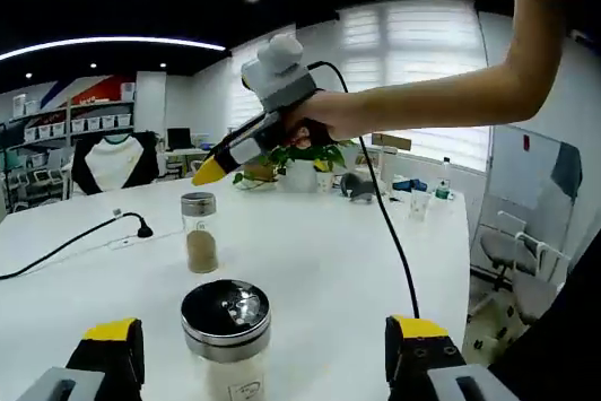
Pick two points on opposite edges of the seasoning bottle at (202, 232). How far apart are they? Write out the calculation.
Physical size: about 4.5 cm
Edges: (185, 233), (213, 232)
Size in pixels = sqrt((213 - 185)^2 + (233 - 232)^2) = 28 px
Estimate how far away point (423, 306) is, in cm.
28.5
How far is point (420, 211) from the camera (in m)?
0.68
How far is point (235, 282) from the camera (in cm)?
15.1
